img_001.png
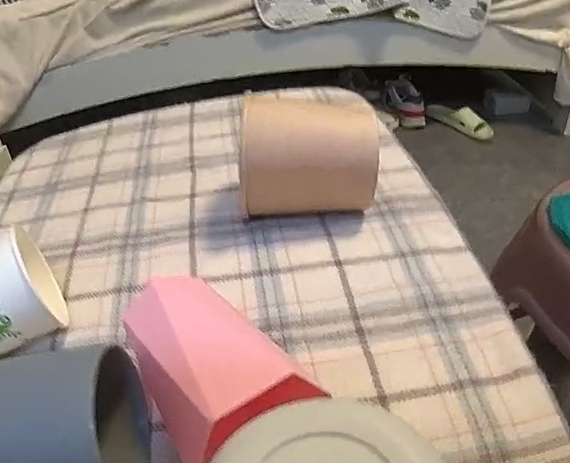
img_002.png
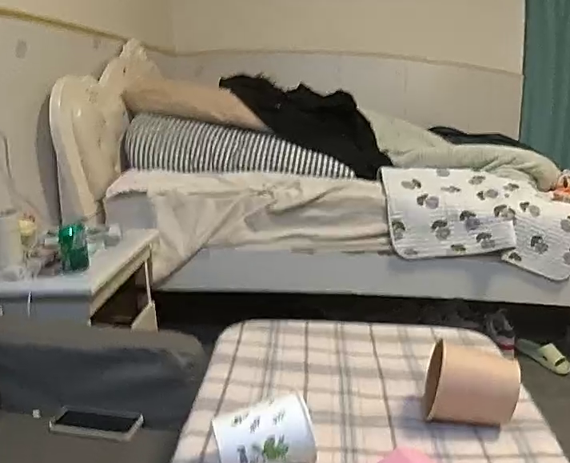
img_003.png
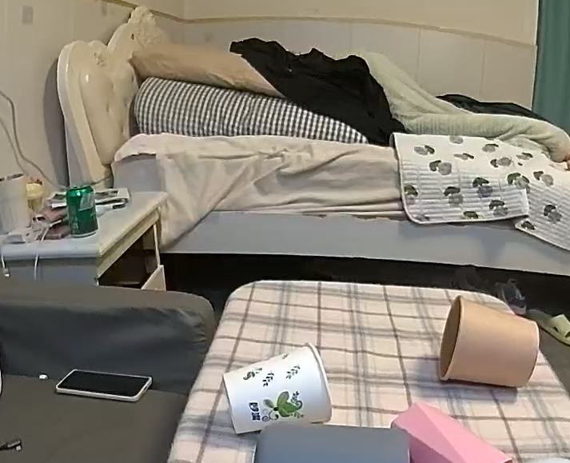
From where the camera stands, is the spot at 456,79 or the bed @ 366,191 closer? the bed @ 366,191
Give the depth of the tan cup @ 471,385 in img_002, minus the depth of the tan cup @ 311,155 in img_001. 130 millimetres
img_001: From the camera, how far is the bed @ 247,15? 1203 millimetres
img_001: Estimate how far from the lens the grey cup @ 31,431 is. 157 millimetres
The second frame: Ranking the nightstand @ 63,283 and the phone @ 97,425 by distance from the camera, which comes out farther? the nightstand
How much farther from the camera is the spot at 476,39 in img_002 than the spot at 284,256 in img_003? 1081 millimetres
